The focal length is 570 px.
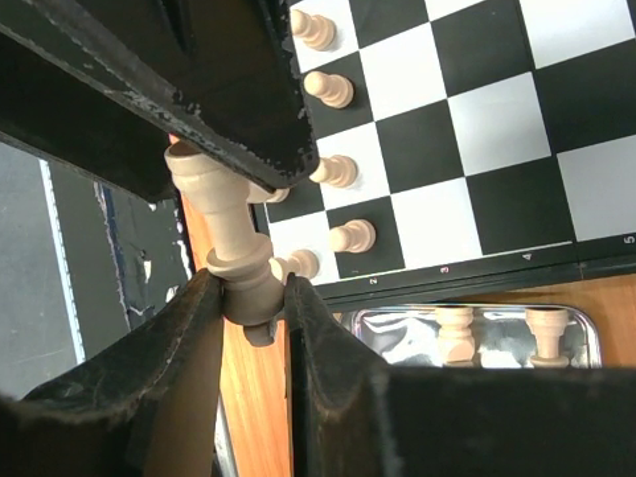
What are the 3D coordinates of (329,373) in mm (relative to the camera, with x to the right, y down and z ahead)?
(2, 19, 83)

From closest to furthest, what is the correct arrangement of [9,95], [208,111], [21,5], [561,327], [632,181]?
[21,5] < [208,111] < [9,95] < [632,181] < [561,327]

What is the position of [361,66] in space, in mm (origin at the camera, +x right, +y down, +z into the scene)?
(20, -83, 272)

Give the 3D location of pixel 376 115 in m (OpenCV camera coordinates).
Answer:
(0.027, -0.058, 0.270)

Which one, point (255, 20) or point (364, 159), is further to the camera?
point (364, 159)

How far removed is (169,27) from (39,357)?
431 mm

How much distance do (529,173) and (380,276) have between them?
0.082 meters

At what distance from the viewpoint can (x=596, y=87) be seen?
0.739 feet

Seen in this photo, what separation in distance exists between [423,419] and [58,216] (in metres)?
0.435

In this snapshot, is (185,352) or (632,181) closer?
(185,352)

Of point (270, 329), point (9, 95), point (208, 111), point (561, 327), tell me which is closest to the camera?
point (208, 111)

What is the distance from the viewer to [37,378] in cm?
44.6

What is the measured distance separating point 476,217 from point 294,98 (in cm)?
16.3

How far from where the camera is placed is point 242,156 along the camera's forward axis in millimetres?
101

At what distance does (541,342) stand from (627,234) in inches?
2.28

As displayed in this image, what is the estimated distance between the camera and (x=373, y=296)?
0.908 feet

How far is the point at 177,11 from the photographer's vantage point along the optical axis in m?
0.085

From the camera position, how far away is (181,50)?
8.6cm

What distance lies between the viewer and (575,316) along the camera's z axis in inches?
9.70

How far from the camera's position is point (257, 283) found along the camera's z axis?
0.135 metres

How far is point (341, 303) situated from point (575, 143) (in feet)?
0.415

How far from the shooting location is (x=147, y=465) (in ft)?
0.227
